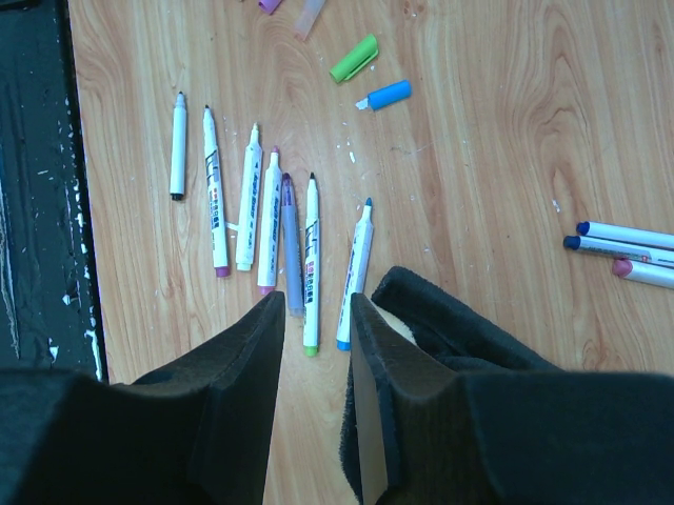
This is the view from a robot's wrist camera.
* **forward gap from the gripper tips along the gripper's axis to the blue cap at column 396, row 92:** 20 cm
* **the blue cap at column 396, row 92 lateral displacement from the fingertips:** right: 5 cm
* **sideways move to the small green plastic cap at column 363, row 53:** right: 3 cm
